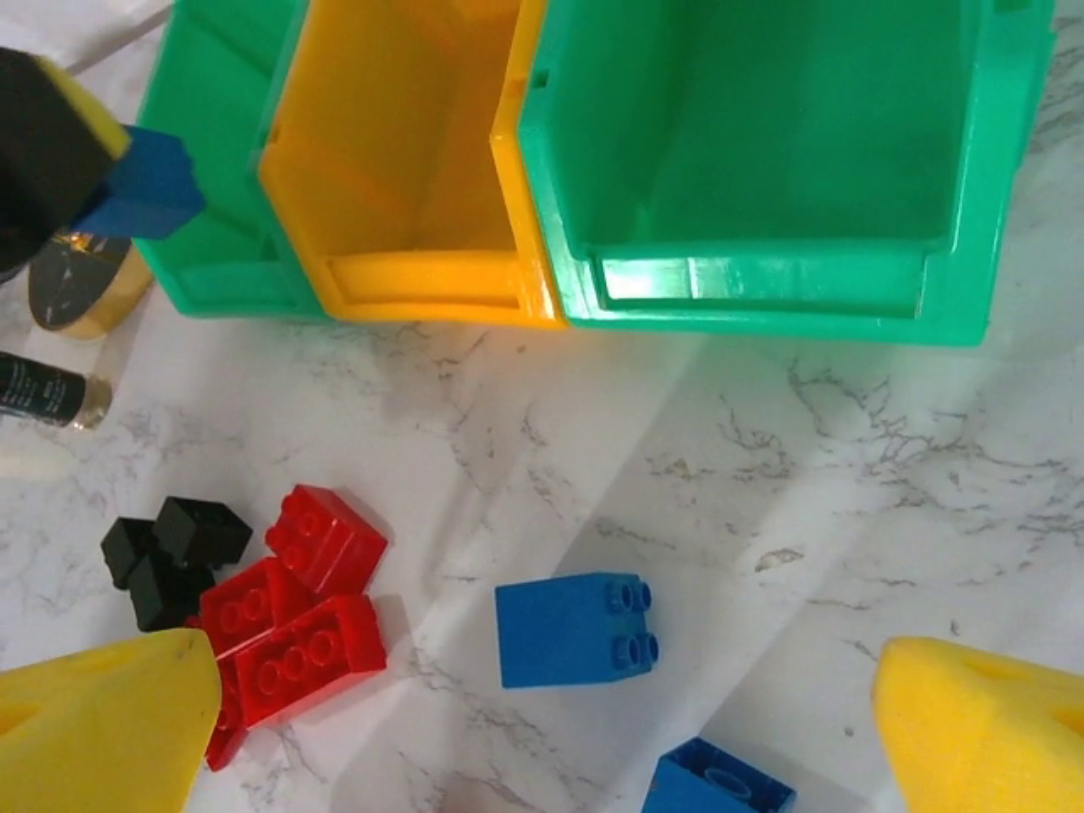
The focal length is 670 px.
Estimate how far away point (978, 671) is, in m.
0.08
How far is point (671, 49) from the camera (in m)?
0.25
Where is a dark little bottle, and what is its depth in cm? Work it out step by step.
Location: (43, 393)
Opposite edges: (44, 422), (58, 368)
Span in the image = √((58 − 44)² + (422 − 368)²) = 56 px
Actual span ≈ 3.5 cm
Depth = focal length × actual span ÷ span in the image = 670 × 3.5 ÷ 56 = 41.9 cm
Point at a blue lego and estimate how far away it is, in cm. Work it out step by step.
Location: (576, 629)
Opposite edges: (498, 637), (648, 624)
Span in the image = √((648 − 498)² + (637 − 624)²) = 151 px
Actual span ≈ 4.9 cm
Depth = focal length × actual span ÷ span in the image = 670 × 4.9 ÷ 151 = 21.7 cm
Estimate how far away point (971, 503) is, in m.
0.18
